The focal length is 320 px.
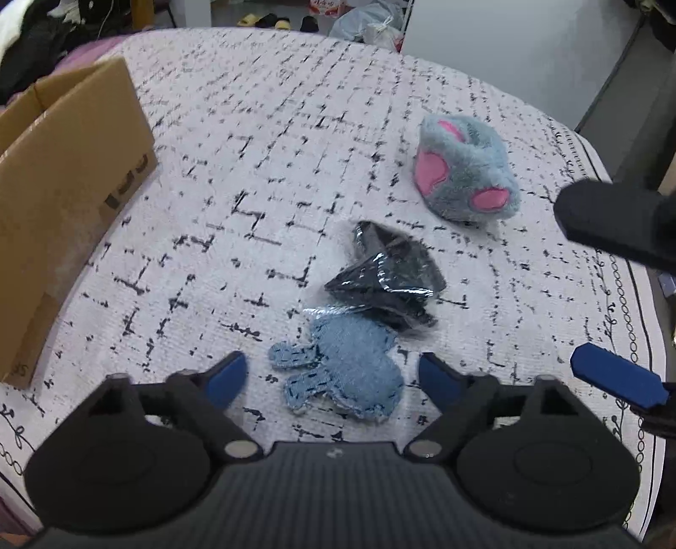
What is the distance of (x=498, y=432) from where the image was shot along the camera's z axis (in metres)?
0.060

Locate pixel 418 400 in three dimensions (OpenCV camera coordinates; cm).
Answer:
(4.6, 6.4, 15.9)

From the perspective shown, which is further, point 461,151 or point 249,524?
point 461,151

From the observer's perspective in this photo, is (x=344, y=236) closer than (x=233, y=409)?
No

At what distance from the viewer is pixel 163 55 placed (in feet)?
1.123

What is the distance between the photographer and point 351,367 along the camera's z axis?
14.9cm

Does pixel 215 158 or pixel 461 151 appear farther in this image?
pixel 215 158

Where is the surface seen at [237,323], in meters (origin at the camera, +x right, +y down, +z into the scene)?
(-0.051, 0.022, 0.161)

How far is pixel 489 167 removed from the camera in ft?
0.603

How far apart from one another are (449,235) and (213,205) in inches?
6.65

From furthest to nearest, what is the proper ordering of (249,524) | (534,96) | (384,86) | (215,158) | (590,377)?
(534,96) → (384,86) → (215,158) → (590,377) → (249,524)

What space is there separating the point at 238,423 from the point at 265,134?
22.5 cm

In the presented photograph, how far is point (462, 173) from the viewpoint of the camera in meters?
0.190

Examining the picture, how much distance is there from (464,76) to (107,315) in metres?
0.524

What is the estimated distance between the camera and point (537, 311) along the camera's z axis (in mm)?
199

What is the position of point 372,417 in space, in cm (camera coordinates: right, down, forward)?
(1.9, 6.5, 14.1)

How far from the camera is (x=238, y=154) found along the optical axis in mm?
230

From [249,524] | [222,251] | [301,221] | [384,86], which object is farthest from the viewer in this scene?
[384,86]

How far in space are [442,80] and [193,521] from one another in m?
0.485

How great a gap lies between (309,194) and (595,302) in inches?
10.35

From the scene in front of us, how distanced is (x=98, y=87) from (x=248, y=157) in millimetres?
134

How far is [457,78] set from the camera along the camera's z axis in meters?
0.367

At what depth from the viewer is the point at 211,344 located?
0.151 metres
